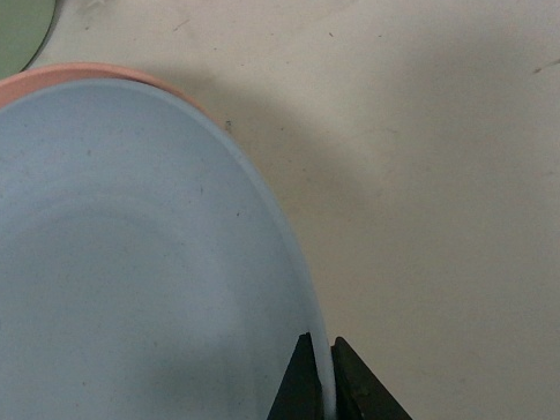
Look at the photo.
Q: Judge whether the pink plate at (x=69, y=73) lies more than 33 centimetres away from the camera. Format: JSON
A: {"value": false}
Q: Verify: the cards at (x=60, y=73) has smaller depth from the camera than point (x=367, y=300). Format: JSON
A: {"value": null}
